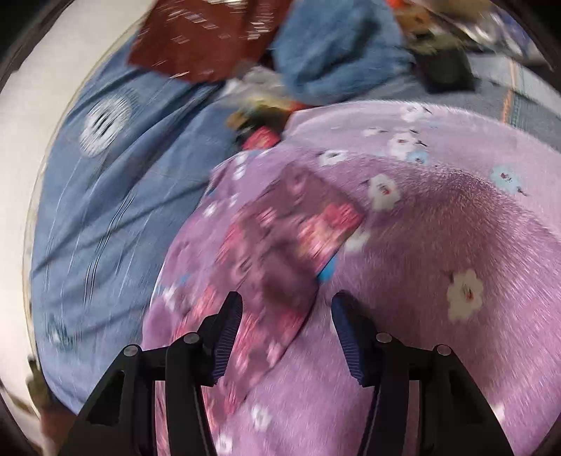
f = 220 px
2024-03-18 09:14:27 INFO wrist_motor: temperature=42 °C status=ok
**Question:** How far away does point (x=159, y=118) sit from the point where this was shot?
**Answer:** Approx. 0.302 m.

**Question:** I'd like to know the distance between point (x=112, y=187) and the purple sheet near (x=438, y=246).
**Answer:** Approx. 0.455 m.

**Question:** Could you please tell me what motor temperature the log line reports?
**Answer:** 42 °C

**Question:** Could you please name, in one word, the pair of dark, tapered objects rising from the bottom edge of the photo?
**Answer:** Gripper

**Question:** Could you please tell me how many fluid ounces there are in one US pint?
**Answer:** There are 16 US fluid ounces in one US pint.

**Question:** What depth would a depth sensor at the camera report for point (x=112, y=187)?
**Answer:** Approx. 0.294 m.

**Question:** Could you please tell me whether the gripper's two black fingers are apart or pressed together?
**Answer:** They are apart.

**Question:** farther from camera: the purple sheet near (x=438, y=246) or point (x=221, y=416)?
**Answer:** Point (x=221, y=416).

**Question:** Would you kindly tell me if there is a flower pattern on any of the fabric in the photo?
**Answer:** Yes, some of the fabric has a flower pattern.

